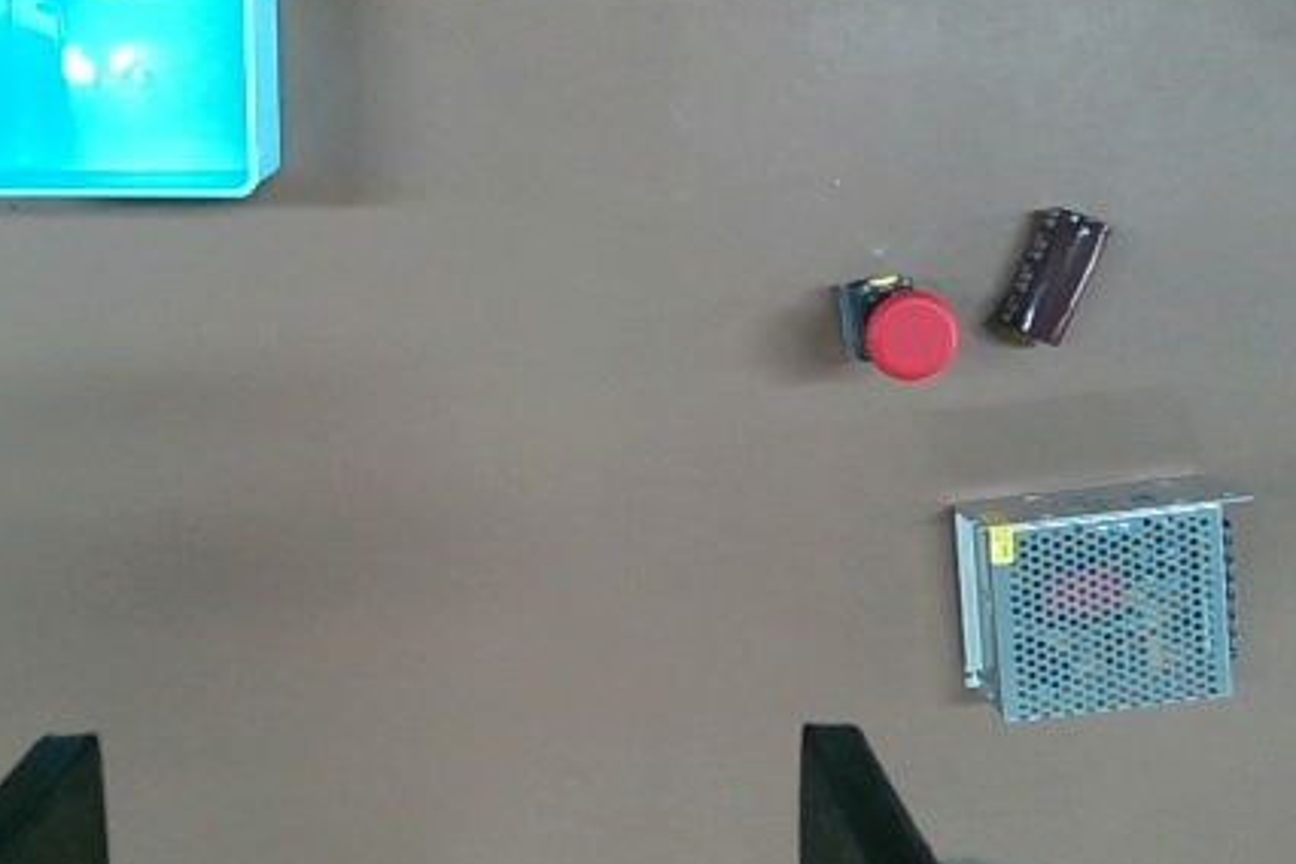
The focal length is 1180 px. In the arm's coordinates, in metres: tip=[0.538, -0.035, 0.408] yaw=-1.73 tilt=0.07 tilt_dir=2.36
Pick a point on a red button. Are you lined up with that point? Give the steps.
Red button: pixel (911, 327)
Spot straight below the gripper: (545, 317)
Offset right in the image ~ 0.157 m
Offset up in the image ~ 0.004 m
Image right, in the arm's axes = (cos(yaw), sin(yaw)) = (cos(-1.73), sin(-1.73)) = (-0.159, -0.987)
Image up, in the arm's axes = (-sin(yaw), cos(yaw)) = (0.987, -0.159)
Move = offset right * image right + offset up * image up = 0.157 * (-0.159, -0.987) + 0.004 * (0.987, -0.159) = (-0.021, -0.156) m
New position = tip + move = (0.538, -0.035) + (-0.021, -0.156) = (0.517, -0.191) m
Length of the move = sqrt((-0.021)**2 + (-0.156)**2) = 0.157 m
Lined up (within 0.02 m)? 0.157 >= 0.02, so no
